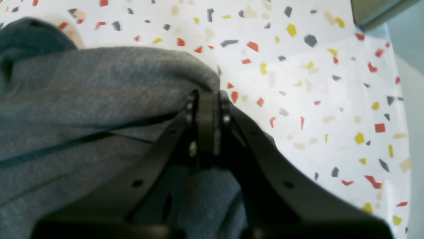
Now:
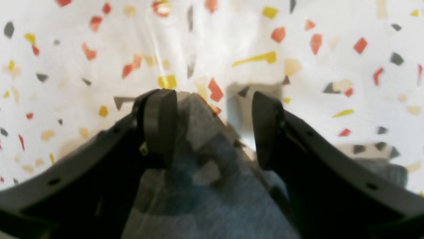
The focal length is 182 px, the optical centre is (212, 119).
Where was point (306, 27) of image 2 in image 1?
[228, 86]
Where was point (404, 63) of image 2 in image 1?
[287, 115]
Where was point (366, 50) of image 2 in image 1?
[264, 105]
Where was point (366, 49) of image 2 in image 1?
[264, 104]
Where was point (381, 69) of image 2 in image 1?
[274, 117]
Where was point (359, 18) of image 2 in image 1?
[258, 86]
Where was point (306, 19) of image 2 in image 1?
[227, 82]
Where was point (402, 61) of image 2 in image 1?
[286, 114]
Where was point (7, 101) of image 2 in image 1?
out of view
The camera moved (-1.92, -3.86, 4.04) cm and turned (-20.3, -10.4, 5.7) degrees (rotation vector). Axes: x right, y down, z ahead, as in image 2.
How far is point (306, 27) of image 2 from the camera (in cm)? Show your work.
In image 1: (228, 86)
Lens distortion: small
Corrected for the turn = (228, 86) rotated by (20.3, 10.4, -5.7) degrees = (260, 5)
Disparity in x = 260 - 306 = -46 px
Pixels from centre = 260 - 212 = 48 px
Depth = (focal length * move right - pixels from centre * move ahead) / disparity = (182 * (-1.92) - 48 * 4.04) / (-46) = (-349.44 - 193.92) / (-46) = -543.36 / (-46) = 11.8 cm
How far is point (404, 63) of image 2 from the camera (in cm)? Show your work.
In image 1: (287, 115)
Lens distortion: too large to triangulate
Estimated depth ~ 11.5 cm
